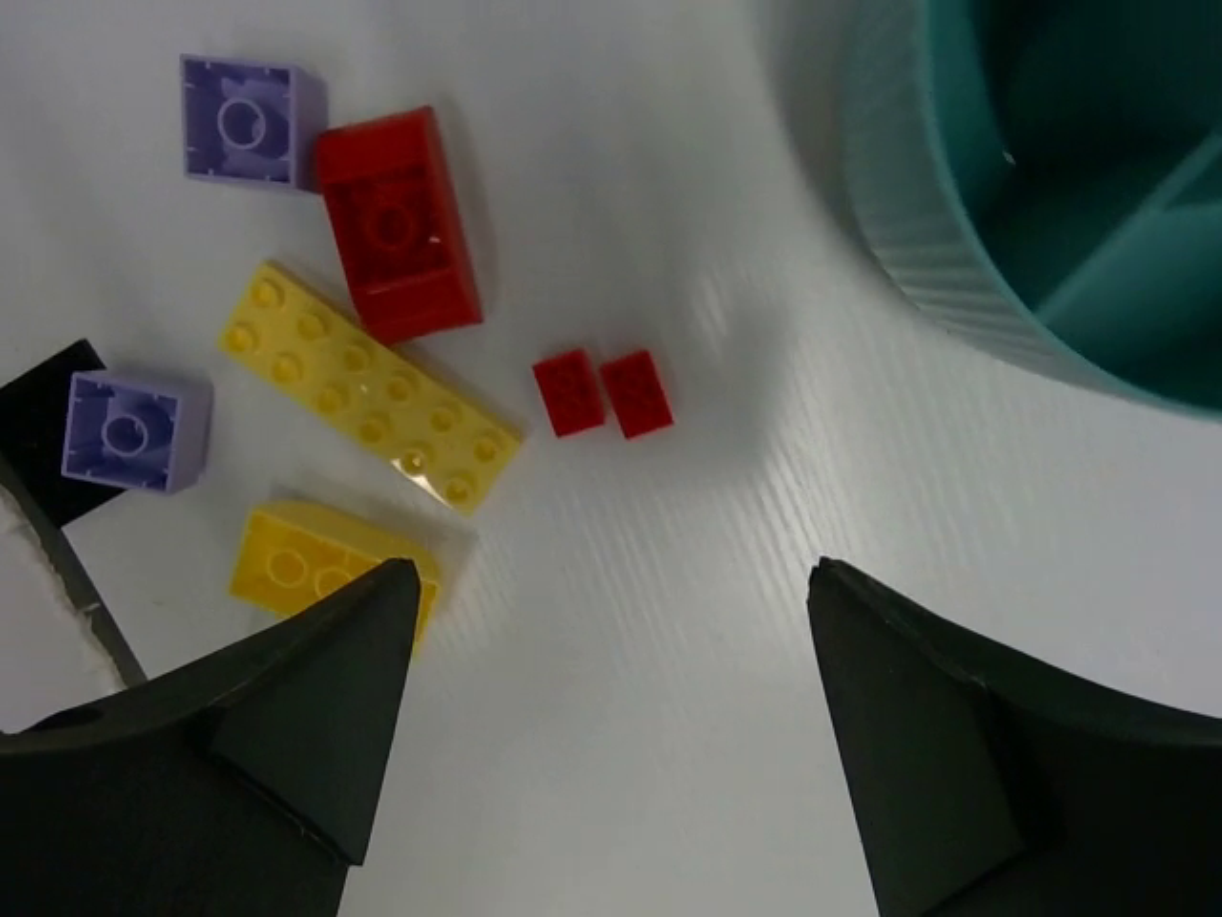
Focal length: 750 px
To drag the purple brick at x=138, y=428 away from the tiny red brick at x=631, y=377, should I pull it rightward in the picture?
no
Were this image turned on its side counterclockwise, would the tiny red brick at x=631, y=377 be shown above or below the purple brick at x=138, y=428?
above
